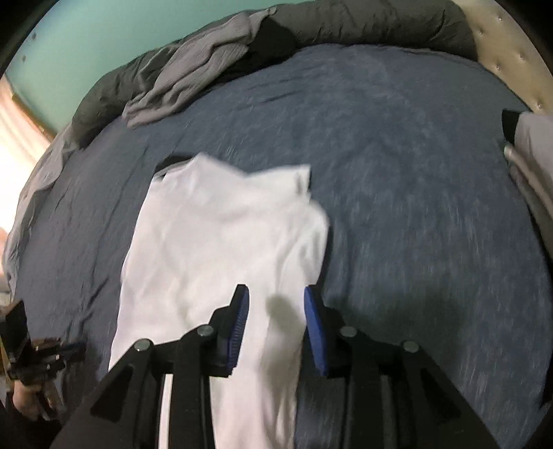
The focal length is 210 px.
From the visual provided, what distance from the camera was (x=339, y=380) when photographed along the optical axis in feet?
0.415

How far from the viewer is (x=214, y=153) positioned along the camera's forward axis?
28.7cm

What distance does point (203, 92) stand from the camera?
0.427 metres

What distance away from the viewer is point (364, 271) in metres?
0.161

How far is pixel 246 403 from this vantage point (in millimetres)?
127

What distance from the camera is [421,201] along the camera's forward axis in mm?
171

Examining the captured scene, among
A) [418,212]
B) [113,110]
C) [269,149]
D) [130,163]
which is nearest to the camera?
[418,212]

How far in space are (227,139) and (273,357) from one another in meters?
0.294

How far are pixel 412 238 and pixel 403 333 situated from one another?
0.268 feet

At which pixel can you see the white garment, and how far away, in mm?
(221, 249), 195 mm

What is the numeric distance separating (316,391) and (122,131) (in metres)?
0.815

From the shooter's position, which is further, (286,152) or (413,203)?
(286,152)

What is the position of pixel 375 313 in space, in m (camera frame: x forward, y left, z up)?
(0.143, -0.076, -0.058)

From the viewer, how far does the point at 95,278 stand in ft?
0.816

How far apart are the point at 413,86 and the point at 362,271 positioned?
38.3 centimetres

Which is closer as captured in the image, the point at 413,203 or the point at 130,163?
the point at 413,203

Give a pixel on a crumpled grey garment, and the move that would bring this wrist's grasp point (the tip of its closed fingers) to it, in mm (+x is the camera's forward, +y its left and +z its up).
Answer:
(194,79), offset (268, 208, 430)

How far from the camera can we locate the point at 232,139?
0.293 meters

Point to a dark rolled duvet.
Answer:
(363, 24)

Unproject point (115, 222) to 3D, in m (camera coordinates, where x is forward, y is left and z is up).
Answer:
(0.292, 0.280, 0.025)
